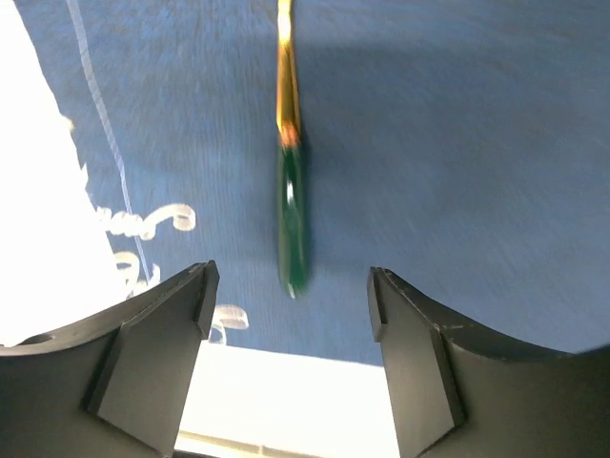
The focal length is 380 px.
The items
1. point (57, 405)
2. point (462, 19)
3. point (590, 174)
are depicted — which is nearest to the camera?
point (57, 405)

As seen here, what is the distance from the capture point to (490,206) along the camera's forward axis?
0.486ft

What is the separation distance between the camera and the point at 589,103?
11.9 cm

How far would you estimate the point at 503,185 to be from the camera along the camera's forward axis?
0.142m

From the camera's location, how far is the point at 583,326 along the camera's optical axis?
0.178 meters

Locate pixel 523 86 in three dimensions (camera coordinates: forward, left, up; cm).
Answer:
(12.0, -7.1, 4.7)

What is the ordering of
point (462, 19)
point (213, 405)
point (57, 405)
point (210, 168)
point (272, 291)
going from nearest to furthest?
point (57, 405), point (462, 19), point (210, 168), point (272, 291), point (213, 405)

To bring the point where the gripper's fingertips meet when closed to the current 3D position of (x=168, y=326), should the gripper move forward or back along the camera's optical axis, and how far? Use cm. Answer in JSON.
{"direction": "back", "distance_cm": 4.1}

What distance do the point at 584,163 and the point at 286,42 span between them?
11.2cm

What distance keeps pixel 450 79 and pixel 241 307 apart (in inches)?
6.18

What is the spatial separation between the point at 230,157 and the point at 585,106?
0.128m

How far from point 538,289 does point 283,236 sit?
4.68 inches

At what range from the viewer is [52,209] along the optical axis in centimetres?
19.9

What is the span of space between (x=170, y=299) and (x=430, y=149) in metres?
0.104

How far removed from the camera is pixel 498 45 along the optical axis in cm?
11.4

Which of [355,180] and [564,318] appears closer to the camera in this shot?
[355,180]

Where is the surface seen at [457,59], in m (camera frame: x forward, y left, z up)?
(0.119, -0.049, 0.055)

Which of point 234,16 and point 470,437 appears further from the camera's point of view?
point 234,16

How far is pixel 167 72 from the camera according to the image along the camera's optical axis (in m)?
0.140

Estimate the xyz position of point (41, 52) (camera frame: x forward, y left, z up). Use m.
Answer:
(0.145, 0.103, 0.070)

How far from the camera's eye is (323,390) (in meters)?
0.264

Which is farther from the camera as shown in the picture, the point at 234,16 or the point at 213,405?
the point at 213,405

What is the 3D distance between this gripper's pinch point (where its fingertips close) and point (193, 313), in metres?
0.039

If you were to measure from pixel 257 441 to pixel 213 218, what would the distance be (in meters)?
0.259

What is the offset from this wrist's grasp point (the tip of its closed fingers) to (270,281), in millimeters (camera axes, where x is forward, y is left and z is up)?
(49, 12, -9)

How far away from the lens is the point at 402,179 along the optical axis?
0.148 meters

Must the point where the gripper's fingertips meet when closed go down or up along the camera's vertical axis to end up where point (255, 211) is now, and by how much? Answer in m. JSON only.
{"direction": "up", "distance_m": 0.026}
